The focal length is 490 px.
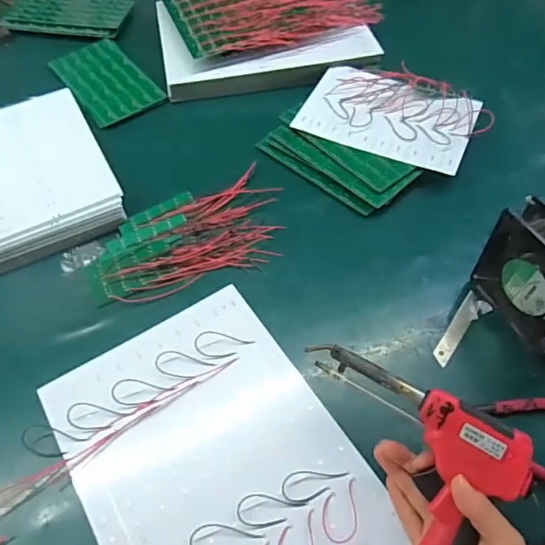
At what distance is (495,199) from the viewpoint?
24.16 inches

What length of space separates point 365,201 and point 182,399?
32.7cm

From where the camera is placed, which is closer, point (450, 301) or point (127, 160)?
point (450, 301)

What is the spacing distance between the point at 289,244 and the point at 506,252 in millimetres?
239

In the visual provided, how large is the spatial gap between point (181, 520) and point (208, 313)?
210mm

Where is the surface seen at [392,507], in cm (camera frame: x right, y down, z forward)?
(10.5, 20.6, 41.8)

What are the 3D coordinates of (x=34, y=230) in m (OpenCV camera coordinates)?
(-0.276, -0.049, 0.575)

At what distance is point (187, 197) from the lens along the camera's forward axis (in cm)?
63.6

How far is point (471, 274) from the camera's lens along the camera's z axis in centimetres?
55.0

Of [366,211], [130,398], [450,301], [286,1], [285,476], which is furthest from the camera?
[286,1]

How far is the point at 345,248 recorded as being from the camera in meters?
0.580

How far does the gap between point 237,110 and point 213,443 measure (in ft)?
1.689

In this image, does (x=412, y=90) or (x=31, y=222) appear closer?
(x=31, y=222)

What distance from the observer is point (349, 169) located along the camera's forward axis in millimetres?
636

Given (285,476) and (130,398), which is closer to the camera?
(285,476)

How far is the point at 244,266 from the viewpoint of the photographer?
22.70 inches

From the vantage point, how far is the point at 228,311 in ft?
1.780

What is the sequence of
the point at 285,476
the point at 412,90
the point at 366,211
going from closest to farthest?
the point at 285,476 → the point at 366,211 → the point at 412,90

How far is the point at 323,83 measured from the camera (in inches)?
28.17

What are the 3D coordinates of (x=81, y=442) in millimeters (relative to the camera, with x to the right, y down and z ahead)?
(-180, 161, 461)

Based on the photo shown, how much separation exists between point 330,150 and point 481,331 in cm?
30.4

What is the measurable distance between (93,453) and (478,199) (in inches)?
20.48

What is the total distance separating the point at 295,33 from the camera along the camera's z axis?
29.00 inches
